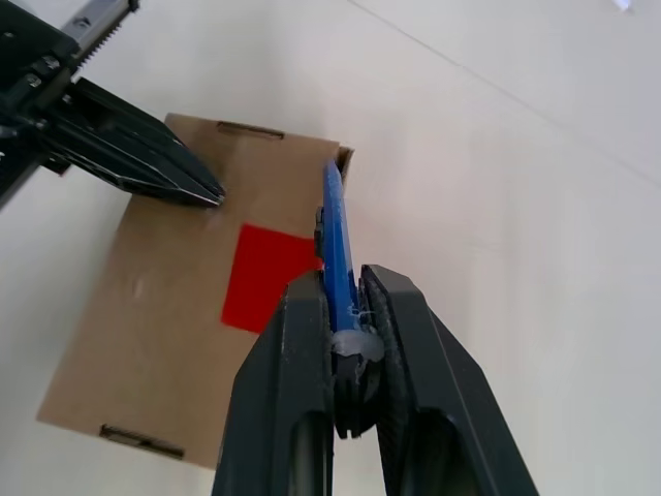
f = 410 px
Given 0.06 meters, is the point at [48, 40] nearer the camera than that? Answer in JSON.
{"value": false}

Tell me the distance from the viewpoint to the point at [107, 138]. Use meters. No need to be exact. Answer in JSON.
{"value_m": 0.15}

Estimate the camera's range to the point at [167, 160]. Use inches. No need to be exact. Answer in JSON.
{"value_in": 6}

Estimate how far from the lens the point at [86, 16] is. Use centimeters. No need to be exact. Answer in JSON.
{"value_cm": 15}

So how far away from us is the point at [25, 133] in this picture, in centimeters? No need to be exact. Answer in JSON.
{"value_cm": 14}

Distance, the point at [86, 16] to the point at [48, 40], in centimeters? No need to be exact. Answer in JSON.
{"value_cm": 2}

